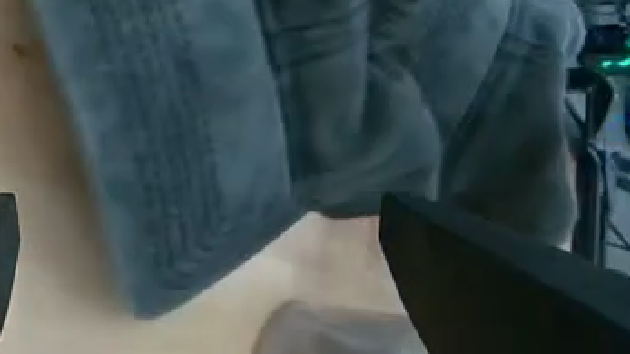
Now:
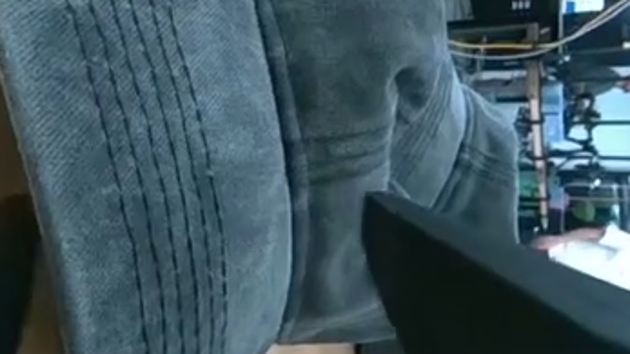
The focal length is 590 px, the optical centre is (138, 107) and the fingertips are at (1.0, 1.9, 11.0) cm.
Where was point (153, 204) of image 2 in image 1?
[139, 76]
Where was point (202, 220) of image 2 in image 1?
[182, 88]
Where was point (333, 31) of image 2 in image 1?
out of view
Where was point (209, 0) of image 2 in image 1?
out of view
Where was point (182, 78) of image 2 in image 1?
out of view
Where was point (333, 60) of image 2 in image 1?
out of view
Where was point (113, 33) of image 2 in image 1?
out of view
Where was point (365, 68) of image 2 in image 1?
out of view
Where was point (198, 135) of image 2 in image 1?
[178, 31]
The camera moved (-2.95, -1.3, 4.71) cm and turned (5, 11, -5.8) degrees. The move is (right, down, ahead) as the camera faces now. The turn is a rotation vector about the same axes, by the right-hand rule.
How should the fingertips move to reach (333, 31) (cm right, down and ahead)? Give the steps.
Same point in image 1: out of view, so can't triangulate
Estimated depth ≈ 14.7 cm
Right of the camera = (x - centre x) · depth / focal length = (333 - 138) · 14.7 / 590 = 4.9 cm
Down from the camera = (y - centre y) · depth / focal length = (31 - 107) · 14.7 / 590 = -1.9 cm
From the fingertips = (right, down, depth) - fingertips = (4.9, -1.9, 14.7) - (1.0, 1.9, 11.0) = (3.9, -3.8, 3.7) cm
Would the fingertips close on that exact spot? no
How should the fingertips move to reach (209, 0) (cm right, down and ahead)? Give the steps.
Same point in image 1: out of view, so can't triangulate
Estimated depth ≈ 12.5 cm
Right of the camera = (x - centre x) · depth / focal length = (209 - 138) · 12.5 / 590 = 1.5 cm
Down from the camera = (y - centre y) · depth / focal length = (0 - 107) · 12.5 / 590 = -2.3 cm
From the fingertips = (right, down, depth) - fingertips = (1.5, -2.3, 12.5) - (1.0, 1.9, 11.0) = (0.5, -4.2, 1.5) cm
Would the fingertips close on that exact spot? no
